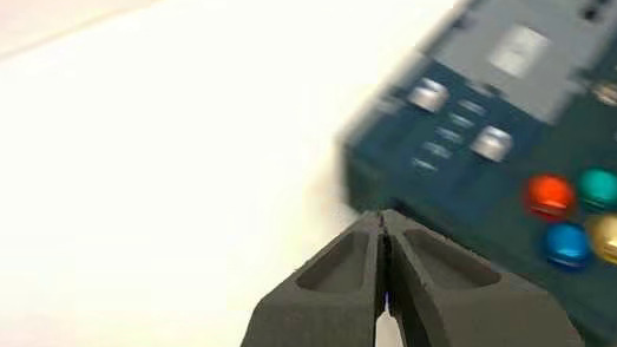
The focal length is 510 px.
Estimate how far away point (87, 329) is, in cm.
34.1
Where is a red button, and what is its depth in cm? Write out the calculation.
Location: (549, 190)
Opposite edges: (526, 197), (573, 197)
Size in pixels = 573 - 526 = 47 px
Real size ~ 2.9 cm
Depth = focal length * real size / size in pixels = 510 * 2.9 / 47 = 31.5 cm
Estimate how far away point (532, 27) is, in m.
0.411
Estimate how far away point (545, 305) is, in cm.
8.2
